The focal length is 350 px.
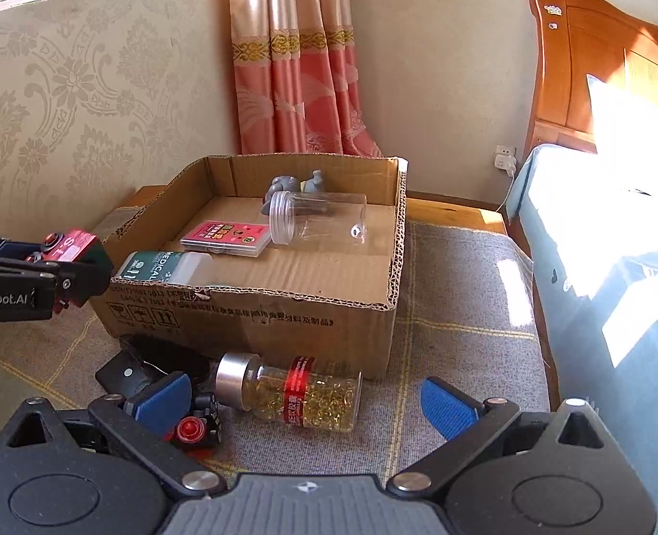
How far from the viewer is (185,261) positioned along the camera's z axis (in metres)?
0.277

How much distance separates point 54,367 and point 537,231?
1197 millimetres

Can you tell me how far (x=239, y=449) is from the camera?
0.213m

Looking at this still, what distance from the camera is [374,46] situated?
115.1 centimetres

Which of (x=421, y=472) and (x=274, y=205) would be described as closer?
(x=421, y=472)

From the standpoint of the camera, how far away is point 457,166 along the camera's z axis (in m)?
1.387

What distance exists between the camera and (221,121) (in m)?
0.815

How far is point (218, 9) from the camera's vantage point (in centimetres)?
66.7

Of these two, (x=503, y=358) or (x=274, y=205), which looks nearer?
(x=503, y=358)

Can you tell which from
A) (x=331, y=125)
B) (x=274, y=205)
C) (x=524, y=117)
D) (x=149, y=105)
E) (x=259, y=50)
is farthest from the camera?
(x=524, y=117)

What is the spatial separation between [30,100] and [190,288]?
36.4 centimetres

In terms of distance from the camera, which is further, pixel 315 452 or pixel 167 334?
pixel 167 334

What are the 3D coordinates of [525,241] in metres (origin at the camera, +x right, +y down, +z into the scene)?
(0.663, -0.099, 1.077)

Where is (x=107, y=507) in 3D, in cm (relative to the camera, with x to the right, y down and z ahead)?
(-3.5, 3.8, 3.9)

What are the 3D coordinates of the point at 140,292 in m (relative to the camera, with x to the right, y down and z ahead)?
(-0.135, 0.016, 0.232)

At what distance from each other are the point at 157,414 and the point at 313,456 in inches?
5.72

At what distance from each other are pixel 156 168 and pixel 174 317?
1.535 feet

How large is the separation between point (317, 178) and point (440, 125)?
1120mm

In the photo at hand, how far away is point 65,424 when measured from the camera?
6.6cm

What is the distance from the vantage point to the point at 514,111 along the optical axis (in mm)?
1187

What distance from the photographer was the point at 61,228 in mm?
391

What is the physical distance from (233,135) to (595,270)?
0.943 metres

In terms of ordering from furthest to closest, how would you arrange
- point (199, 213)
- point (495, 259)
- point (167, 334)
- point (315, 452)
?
1. point (199, 213)
2. point (495, 259)
3. point (167, 334)
4. point (315, 452)
